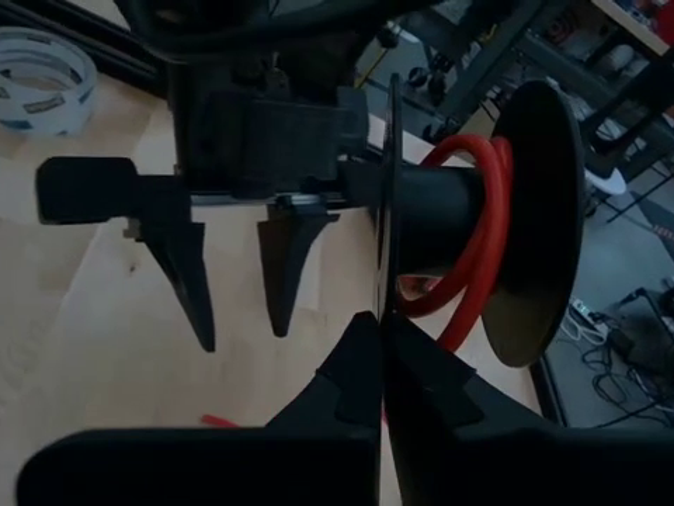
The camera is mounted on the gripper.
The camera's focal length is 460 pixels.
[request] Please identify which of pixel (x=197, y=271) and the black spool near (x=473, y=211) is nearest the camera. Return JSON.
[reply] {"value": "black spool near (x=473, y=211)"}
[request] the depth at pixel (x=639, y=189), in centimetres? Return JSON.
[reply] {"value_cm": 344.2}
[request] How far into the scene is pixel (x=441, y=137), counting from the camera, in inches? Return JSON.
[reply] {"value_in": 97.8}
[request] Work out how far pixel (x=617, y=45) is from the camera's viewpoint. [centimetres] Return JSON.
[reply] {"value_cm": 234.0}
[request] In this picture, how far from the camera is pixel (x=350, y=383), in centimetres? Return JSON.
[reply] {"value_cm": 7.0}
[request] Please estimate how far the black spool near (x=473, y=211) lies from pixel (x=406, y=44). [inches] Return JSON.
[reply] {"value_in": 133.7}
